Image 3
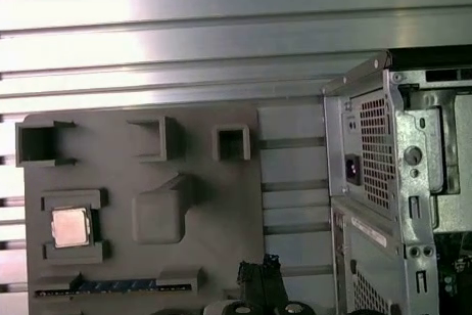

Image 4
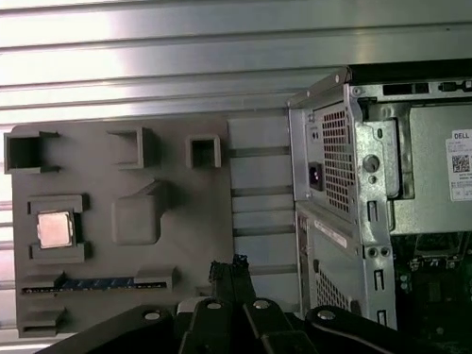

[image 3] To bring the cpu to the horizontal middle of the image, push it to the right.
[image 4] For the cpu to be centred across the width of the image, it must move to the right.
